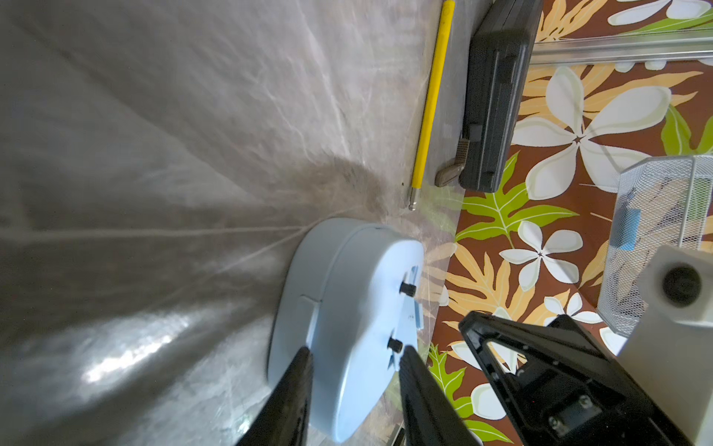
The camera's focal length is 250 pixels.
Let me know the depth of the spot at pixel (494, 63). The depth is 30.4 cm.
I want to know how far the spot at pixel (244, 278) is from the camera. It's about 9.2 cm away.
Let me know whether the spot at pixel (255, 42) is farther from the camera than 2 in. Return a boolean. true
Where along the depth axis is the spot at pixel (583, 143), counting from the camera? That's 51.2 cm.
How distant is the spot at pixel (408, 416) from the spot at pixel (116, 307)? Roughly 9.0 cm in a straight line.
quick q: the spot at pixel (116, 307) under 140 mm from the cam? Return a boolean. true
